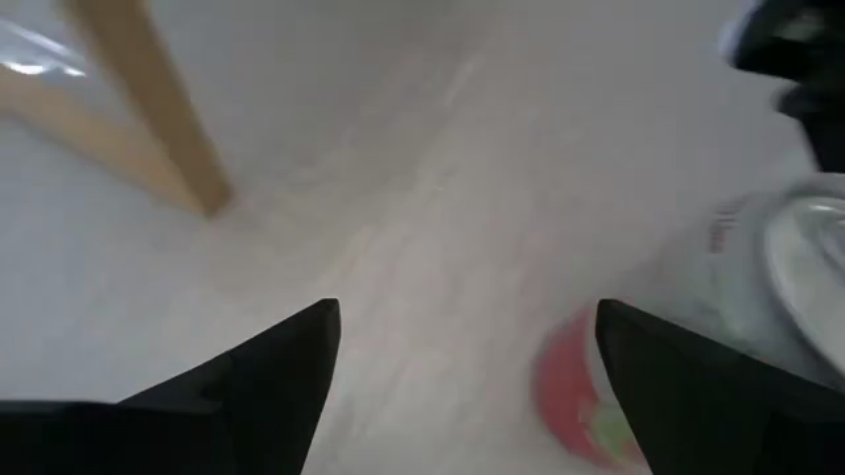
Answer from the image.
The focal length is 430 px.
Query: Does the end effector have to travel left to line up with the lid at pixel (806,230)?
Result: No.
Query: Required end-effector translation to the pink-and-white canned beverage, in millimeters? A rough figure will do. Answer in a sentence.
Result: To touch the pink-and-white canned beverage, the robot must shift its gripper 59mm to the right, 16mm up and 13mm back.
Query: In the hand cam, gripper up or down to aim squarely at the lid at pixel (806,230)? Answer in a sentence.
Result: To point straight at the lid at pixel (806,230), the robot's hand shifts in its camera picture up.
